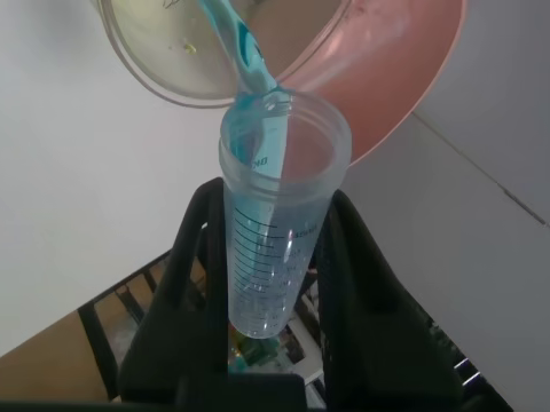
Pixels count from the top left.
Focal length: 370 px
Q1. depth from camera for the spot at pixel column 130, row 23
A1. 18.5 cm.

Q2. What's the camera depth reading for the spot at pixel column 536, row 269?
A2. 39.8 cm.

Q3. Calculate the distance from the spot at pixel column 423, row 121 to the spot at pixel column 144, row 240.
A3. 32.8 cm.

